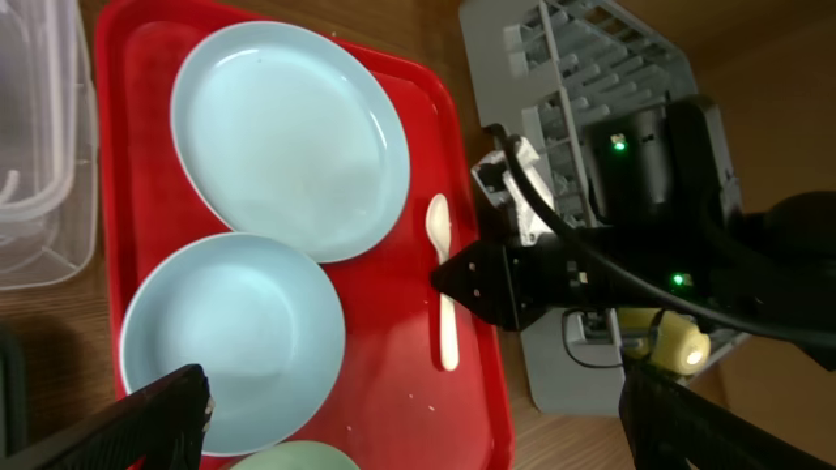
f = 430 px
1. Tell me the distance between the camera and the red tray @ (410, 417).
0.342 m
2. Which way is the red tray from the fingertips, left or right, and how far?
left 0.006 m
